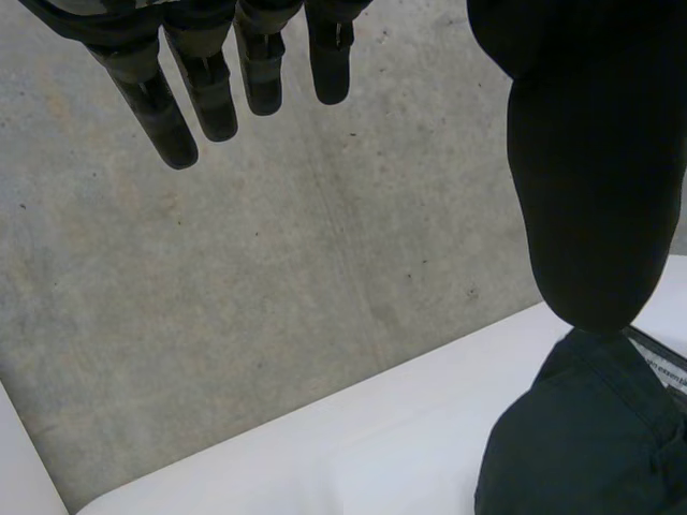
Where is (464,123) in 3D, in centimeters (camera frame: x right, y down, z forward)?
(22.1, -25.4, 77.6)

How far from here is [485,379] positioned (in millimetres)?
665

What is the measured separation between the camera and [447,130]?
0.77 meters

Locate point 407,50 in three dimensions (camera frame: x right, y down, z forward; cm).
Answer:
(11.0, -36.9, 73.5)

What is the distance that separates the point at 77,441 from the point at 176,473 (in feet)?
0.54

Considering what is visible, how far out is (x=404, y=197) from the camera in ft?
2.50

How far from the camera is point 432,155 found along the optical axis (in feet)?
2.52

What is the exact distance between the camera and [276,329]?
2.394 feet

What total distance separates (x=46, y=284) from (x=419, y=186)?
2.059 feet

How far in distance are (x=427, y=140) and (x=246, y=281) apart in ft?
1.34

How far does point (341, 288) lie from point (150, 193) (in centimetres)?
34.9

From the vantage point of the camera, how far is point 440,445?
1.806 ft

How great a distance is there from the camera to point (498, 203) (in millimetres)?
811

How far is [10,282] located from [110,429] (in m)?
0.27

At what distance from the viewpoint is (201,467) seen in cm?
67.2

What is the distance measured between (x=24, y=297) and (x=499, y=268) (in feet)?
2.67

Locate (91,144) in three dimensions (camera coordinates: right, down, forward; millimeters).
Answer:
(-381, -176, 630)

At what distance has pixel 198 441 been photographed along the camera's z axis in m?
0.71
